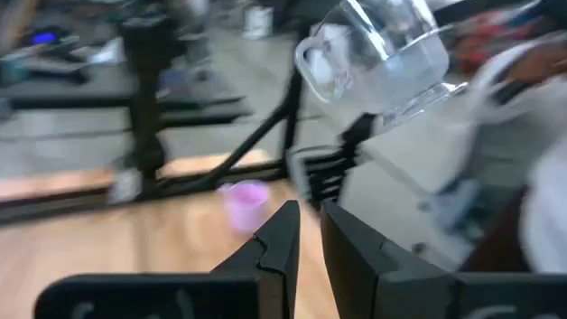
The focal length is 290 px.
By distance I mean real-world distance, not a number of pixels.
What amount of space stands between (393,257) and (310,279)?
1.826ft

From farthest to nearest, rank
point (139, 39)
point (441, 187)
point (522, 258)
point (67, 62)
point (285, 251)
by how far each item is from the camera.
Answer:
point (441, 187), point (67, 62), point (522, 258), point (139, 39), point (285, 251)

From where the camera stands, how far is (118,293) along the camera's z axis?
0.035 m

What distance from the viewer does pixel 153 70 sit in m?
0.510

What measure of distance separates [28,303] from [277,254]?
60.3 centimetres

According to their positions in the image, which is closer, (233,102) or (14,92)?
(14,92)

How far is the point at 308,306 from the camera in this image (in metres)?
0.525

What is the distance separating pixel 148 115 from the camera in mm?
570

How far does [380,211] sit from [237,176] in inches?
64.94

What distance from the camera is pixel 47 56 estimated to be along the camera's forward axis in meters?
1.007

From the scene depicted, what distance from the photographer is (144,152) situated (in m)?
0.617

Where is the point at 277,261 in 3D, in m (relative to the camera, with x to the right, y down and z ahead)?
(-0.001, 0.022, 0.062)

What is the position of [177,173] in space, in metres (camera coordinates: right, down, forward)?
(-0.284, 0.039, 0.783)

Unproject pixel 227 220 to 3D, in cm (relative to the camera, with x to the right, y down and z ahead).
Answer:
(-13.2, 14.2, 68.5)

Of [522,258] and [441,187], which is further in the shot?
[441,187]

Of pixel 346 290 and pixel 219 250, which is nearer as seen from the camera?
pixel 346 290

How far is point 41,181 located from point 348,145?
0.821 meters

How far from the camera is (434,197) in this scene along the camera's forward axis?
1492 mm

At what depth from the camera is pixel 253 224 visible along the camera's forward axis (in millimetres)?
657

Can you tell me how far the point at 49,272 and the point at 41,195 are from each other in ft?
0.737

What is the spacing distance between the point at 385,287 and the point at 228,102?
1.126 metres

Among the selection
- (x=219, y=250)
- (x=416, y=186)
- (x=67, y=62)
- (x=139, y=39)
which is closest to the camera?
(x=139, y=39)

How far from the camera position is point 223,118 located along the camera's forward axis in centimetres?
104.8
